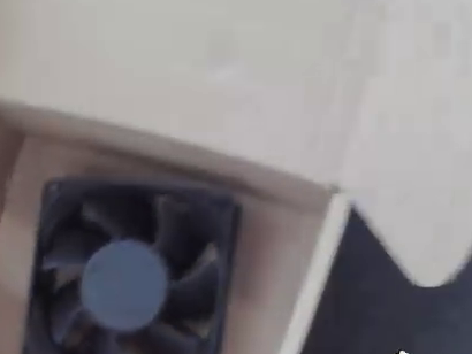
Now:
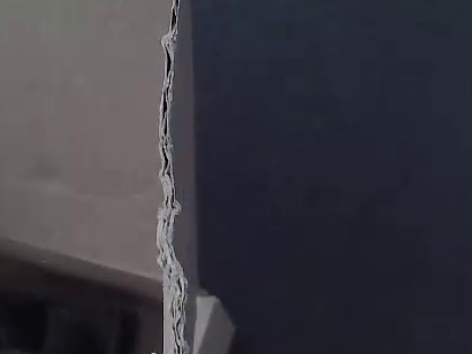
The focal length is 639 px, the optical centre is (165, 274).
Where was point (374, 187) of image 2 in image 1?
hidden
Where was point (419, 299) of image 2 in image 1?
out of view
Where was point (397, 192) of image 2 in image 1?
hidden
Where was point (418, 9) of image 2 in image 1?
out of view
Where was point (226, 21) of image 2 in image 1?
out of view
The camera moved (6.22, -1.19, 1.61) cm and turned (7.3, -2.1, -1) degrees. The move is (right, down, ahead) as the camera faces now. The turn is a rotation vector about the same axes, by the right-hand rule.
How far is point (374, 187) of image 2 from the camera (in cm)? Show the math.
In image 1: hidden, so can't triangulate
Estimated depth ≈ 28.5 cm
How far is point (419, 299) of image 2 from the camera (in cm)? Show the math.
In image 1: out of view, so can't triangulate
Estimated depth ≈ 27.3 cm
